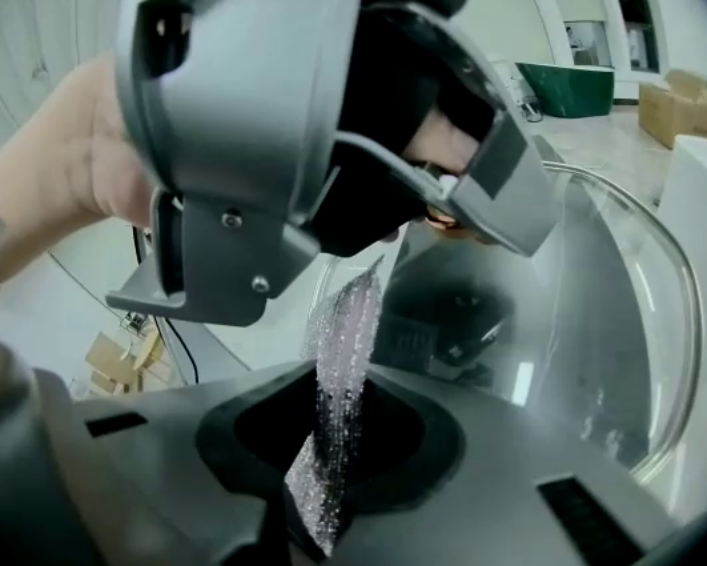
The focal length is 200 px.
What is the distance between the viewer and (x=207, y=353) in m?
0.266

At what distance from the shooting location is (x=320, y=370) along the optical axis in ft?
0.311

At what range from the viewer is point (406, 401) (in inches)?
2.59

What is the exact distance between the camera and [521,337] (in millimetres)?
104

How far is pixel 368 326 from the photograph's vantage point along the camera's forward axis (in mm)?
89

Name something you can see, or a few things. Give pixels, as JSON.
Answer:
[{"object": "glittering mesh scourer", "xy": [348, 340]}]

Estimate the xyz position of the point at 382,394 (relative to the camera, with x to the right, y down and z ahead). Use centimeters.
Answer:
(1.2, 4.4, 7.5)

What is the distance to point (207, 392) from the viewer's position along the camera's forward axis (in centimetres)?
5.8

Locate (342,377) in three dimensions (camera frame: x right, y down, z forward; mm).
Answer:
(-4, 42, 86)

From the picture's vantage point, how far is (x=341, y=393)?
0.274ft

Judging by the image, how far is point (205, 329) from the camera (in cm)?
32.0
